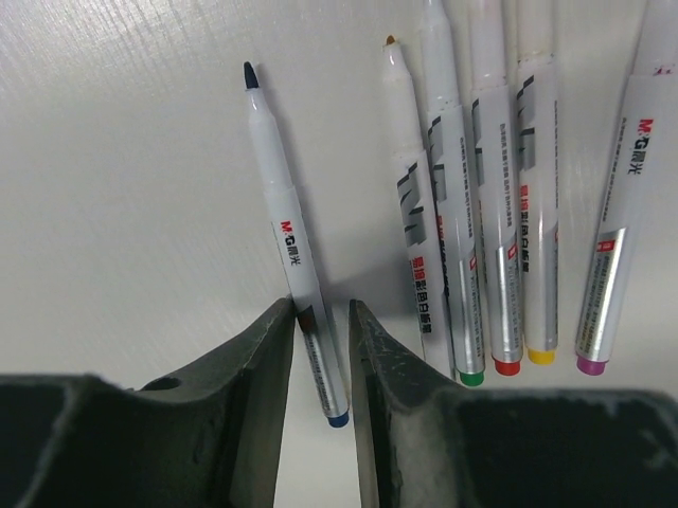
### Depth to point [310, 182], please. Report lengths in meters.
about 0.128 m

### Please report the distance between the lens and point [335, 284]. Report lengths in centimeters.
about 14.3 cm

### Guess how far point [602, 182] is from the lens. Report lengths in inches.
about 4.9 in

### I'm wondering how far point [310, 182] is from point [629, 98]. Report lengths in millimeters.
about 91 mm

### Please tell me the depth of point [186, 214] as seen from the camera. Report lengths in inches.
about 5.3 in

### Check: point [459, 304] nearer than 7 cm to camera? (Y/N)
N

